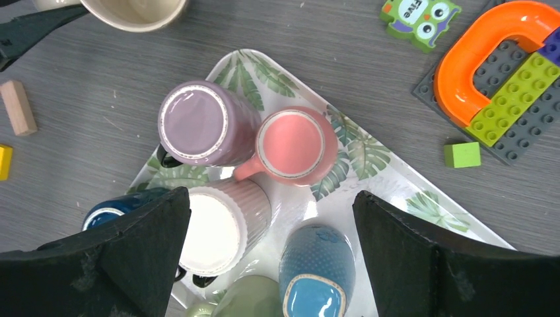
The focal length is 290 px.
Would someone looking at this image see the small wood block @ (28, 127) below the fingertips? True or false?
false
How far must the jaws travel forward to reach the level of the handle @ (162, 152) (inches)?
approximately 4.6 in
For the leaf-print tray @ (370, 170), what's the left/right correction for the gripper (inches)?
4.3 in right
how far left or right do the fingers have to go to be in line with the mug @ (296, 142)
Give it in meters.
0.020 m right
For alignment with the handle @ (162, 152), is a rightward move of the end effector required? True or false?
false
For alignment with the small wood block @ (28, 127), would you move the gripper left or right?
left
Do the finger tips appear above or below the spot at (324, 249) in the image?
above
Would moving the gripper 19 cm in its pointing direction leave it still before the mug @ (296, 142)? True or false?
false
